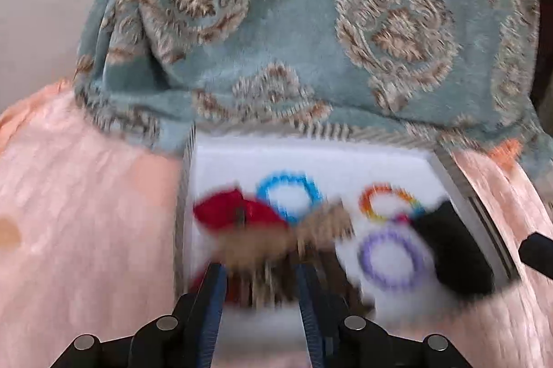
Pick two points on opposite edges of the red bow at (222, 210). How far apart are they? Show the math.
Actual size ≈ 6.5 cm
Opposite edges: (193, 214), (269, 206)
Size in pixels = √((269 − 193)² + (214 − 206)²) = 76 px
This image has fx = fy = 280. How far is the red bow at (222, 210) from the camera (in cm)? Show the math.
Distance from the camera = focal length × actual size ÷ size in pixels = 280 × 6.5 ÷ 76 = 23.9 cm
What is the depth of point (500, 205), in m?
0.307
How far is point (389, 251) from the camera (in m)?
0.241
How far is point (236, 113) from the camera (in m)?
0.343
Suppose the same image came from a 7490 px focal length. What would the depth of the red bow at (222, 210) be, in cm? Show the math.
Distance from the camera = focal length × actual size ÷ size in pixels = 7490 × 6.5 ÷ 76 = 640.6 cm
